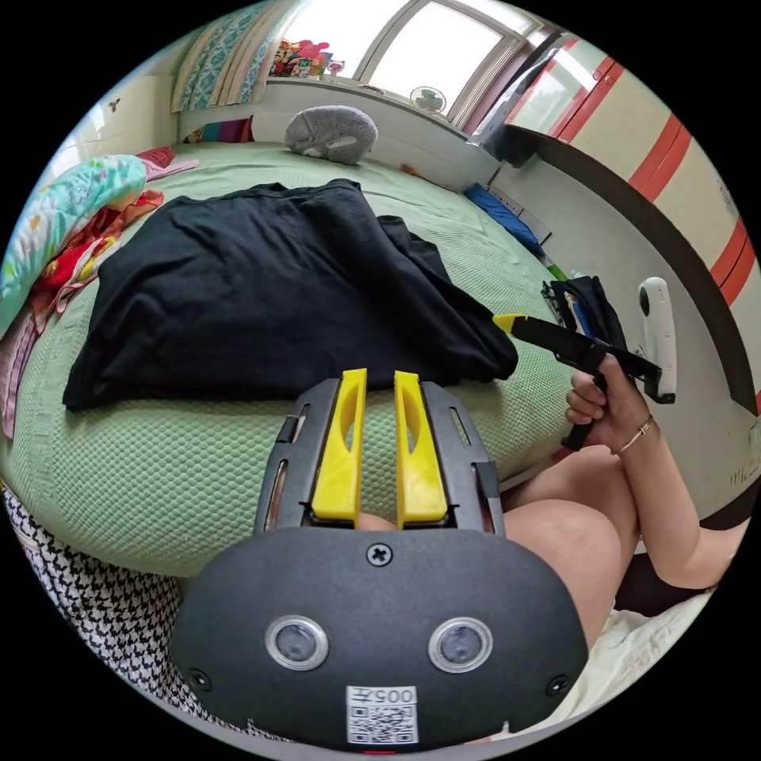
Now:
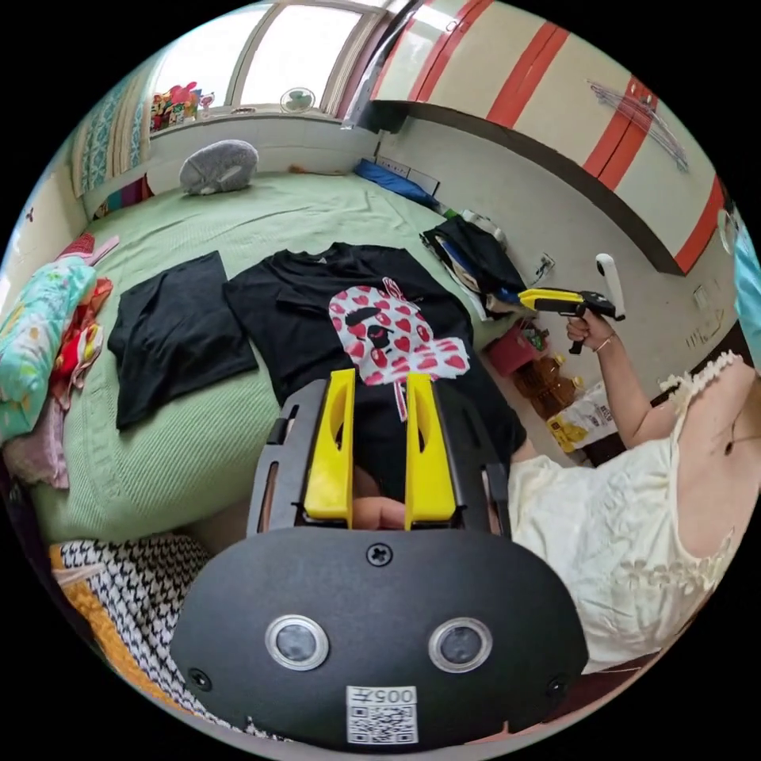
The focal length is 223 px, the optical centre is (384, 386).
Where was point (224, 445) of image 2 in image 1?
[203, 531]
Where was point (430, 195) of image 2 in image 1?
[538, 243]
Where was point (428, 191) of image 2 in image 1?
[538, 238]
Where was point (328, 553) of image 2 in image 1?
on the gripper
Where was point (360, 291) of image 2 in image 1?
hidden
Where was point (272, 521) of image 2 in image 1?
on the gripper
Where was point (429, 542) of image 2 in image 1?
on the gripper
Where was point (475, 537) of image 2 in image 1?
on the gripper
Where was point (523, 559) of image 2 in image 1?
on the gripper
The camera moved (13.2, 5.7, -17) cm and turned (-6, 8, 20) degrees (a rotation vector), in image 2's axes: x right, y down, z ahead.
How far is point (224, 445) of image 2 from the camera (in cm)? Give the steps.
Same point in image 1: (203, 531)
Lens distortion: too large to triangulate
Depth by eye ~ 28.3 cm
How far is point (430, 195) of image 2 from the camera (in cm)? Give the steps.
Same point in image 1: (538, 243)
Lens distortion: too large to triangulate
Depth by eye ~ 119.8 cm
